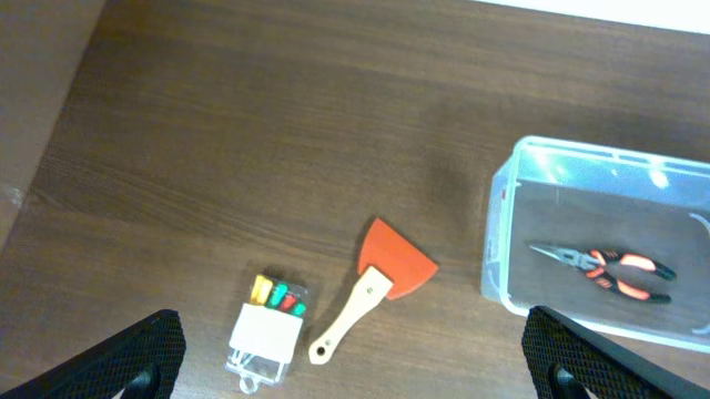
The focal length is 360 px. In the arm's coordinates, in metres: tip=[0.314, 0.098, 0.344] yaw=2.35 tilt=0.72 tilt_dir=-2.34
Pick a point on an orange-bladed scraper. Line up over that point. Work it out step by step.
Orange-bladed scraper: pixel (395, 267)
Spot straight below the gripper: (359, 303)
Gap right in the image ≈ 0.043 m
Gap up in the image ≈ 0.042 m
Image right, in the arm's axes = (cos(yaw), sin(yaw)) = (cos(2.35), sin(2.35)) = (-0.703, 0.711)
Image up, in the arm's axes = (-sin(yaw), cos(yaw)) = (-0.711, -0.703)
Move = gap right × image right + gap up × image up = 0.043 × (-0.703, 0.711) + 0.042 × (-0.711, -0.703) = (-0.060, 0.001) m
New position = tip + move = (0.314, 0.098) + (-0.060, 0.001) = (0.254, 0.099) m
Distance to move = √((-0.060)² + 0.001²) = 0.060 m
Lined up to begin with (within 0.02 m)? 0.060 ≥ 0.02, so no
